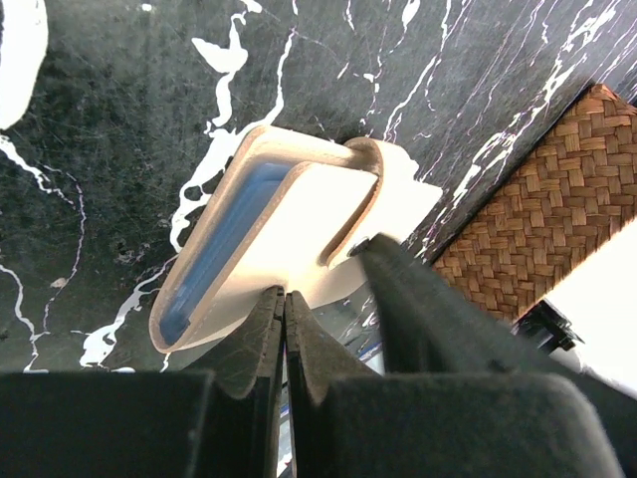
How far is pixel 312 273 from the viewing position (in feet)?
0.51

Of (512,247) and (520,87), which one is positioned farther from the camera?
(512,247)

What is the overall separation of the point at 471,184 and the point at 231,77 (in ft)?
0.73

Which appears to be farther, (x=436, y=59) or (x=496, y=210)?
(x=496, y=210)

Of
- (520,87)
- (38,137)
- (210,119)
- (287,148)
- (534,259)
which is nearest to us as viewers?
(38,137)

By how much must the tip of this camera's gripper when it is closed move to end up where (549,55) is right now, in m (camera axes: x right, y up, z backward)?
(0.120, 0.105, -0.059)

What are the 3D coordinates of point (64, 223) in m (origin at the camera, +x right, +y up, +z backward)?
(-0.053, 0.003, -0.086)

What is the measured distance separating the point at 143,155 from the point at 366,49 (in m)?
0.06

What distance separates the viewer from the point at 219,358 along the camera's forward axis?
8.3 centimetres

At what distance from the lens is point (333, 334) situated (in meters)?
0.33

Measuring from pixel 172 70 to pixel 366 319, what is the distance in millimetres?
313

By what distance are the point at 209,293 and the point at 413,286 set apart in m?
0.07

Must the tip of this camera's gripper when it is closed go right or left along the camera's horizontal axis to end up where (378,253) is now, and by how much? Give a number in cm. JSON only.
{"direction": "right", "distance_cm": 3.4}

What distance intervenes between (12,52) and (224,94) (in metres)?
0.04

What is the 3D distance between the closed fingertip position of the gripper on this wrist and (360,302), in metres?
0.17

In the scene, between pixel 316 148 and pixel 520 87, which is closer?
pixel 316 148

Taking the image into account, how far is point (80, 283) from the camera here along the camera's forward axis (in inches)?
4.00

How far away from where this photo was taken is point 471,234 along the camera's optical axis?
354 mm

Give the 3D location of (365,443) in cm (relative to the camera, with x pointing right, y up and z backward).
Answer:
(0.3, -1.4, -3.0)

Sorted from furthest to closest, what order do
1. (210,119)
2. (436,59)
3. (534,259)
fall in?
(534,259) > (436,59) > (210,119)

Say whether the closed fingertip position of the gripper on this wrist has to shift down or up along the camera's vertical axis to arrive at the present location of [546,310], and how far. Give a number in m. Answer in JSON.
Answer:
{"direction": "down", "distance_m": 0.067}

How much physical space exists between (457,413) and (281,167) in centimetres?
9.4

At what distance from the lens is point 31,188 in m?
0.07

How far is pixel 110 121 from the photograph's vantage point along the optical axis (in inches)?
3.04

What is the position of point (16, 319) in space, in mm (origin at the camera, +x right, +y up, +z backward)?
(-71, -19, -95)

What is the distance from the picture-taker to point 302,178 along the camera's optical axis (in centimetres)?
10.4

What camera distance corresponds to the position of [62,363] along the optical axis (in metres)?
0.12
